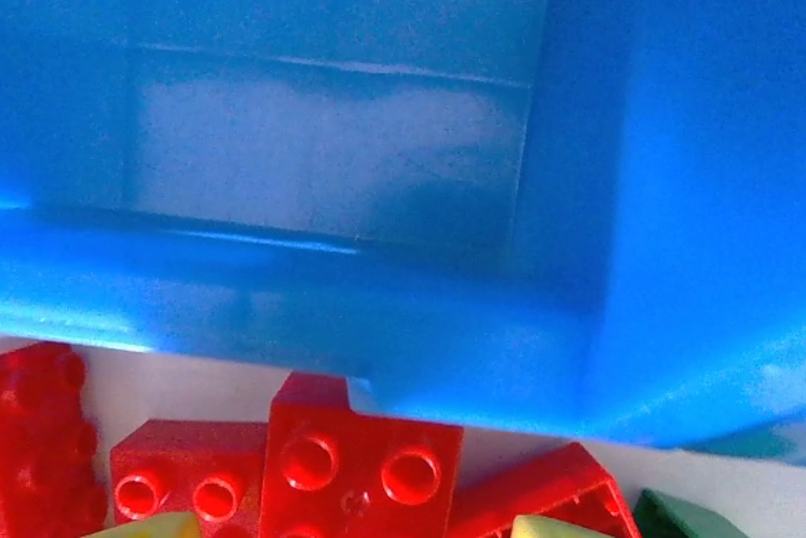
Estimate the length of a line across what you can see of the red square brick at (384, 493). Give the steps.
Physical span ≈ 3.2 cm
Edge pixels: (265, 472), (451, 505)
Apparent span = sqrt((451 - 265)^2 + (505 - 472)^2) = 189 px
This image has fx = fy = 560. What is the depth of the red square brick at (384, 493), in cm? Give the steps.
Depth = focal length * physical span / apparent span = 560 * 3.2 / 189 = 9.5 cm
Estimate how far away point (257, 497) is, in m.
0.112
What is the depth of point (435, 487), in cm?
9.2
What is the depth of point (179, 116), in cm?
11.6
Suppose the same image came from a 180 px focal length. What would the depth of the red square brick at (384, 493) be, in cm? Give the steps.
Depth = focal length * physical span / apparent span = 180 * 3.2 / 189 = 3.0 cm
